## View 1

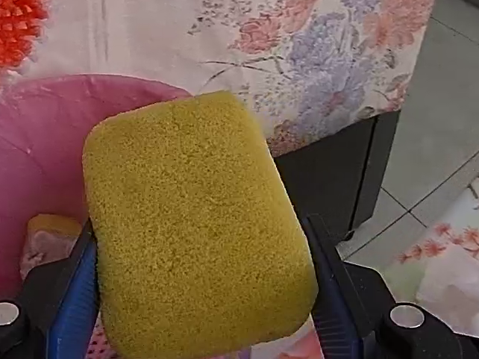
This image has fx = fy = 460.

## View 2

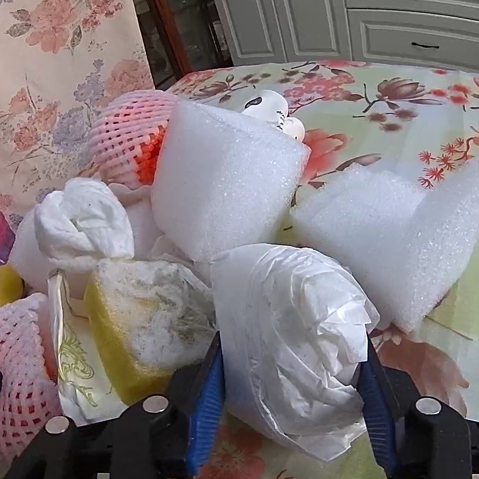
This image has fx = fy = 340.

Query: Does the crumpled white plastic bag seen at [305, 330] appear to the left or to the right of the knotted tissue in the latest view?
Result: right
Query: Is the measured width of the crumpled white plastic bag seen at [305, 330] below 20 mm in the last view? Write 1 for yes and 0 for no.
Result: 0
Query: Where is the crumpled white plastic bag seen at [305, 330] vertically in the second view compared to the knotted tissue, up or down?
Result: down
